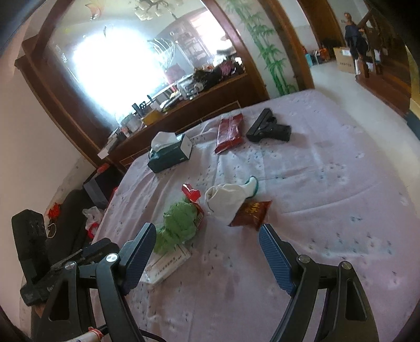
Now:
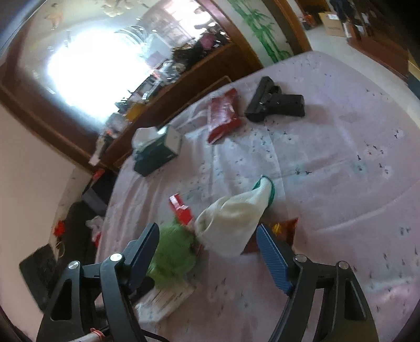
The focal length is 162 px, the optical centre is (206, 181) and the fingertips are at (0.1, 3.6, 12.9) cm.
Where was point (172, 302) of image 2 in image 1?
[169, 266]
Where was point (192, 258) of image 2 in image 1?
[194, 228]
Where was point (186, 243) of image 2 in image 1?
[192, 216]
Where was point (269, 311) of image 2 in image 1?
[249, 269]
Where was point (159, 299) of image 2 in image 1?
[159, 264]
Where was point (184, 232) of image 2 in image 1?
[192, 207]
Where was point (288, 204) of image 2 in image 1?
[267, 196]
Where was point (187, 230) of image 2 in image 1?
[194, 207]
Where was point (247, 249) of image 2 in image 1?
[236, 223]
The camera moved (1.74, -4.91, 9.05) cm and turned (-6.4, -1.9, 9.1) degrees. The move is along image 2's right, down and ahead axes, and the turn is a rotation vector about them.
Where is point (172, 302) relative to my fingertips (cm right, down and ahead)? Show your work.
Match in image 1: (169, 266)
Lens distortion: too large to triangulate
Estimated depth ≈ 18.7 cm
Right of the camera ≈ -5.2 cm
Down from the camera ≈ 18.1 cm
From the fingertips = (right, down, depth) - fingertips = (-5.2, 18.1, 18.7) - (0.1, 3.6, 12.9) = (-5.3, 14.5, 5.8) cm
Between the fingers? no
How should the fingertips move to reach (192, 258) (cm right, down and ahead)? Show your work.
Match in image 1: (194, 228)
Lens distortion: too large to triangulate
Estimated depth ≈ 19.8 cm
Right of the camera ≈ -2.0 cm
Down from the camera ≈ 10.3 cm
From the fingertips = (right, down, depth) - fingertips = (-2.0, 10.3, 19.8) - (0.1, 3.6, 12.9) = (-2.1, 6.7, 6.9) cm
Between the fingers? no
